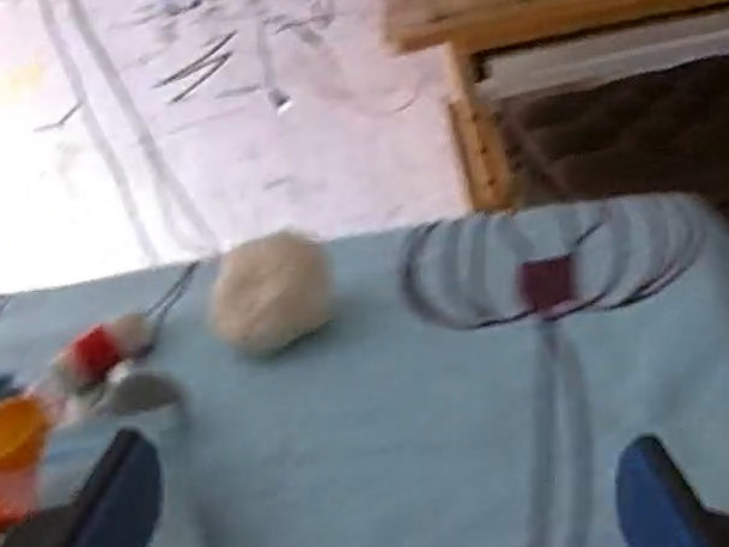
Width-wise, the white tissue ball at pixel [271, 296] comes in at 2 inches.
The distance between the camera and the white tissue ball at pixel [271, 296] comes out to 12 inches.
